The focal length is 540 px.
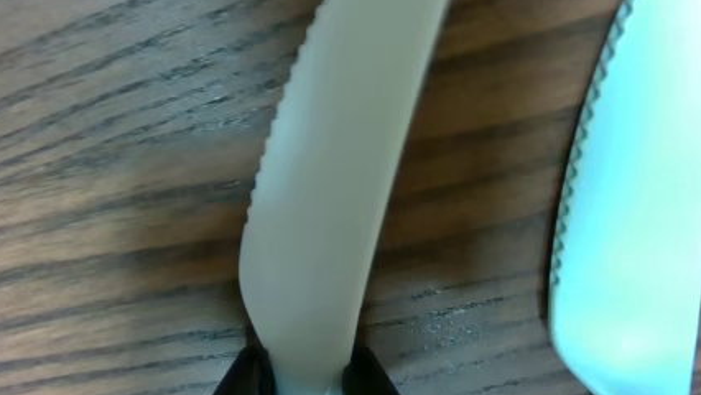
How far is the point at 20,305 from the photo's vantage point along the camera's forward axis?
9.1cm

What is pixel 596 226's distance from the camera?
0.088 metres

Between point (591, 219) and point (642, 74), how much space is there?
0.023 meters

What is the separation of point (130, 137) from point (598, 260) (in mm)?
77

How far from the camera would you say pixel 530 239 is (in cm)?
9.1

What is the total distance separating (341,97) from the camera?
3.16 inches

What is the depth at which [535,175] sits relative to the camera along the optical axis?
0.087 meters

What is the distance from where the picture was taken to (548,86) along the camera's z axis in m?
0.082

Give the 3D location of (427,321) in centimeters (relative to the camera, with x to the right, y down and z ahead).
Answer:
(1.3, 2.2, 9.5)

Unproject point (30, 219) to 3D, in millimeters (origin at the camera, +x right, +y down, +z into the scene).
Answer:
(-54, 4, 85)

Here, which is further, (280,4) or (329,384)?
(329,384)

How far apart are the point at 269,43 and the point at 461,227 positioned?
4.2cm

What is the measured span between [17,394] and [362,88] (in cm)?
8.7

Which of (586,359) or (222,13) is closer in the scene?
(222,13)

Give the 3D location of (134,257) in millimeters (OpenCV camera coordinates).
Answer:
(-37, 10, 88)

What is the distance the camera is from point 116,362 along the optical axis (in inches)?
3.77

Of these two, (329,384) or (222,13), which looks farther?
(329,384)

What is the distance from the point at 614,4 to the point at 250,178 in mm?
59

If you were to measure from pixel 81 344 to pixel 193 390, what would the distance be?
0.073 ft

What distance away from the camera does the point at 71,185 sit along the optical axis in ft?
0.273

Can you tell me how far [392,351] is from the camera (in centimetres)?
9.7
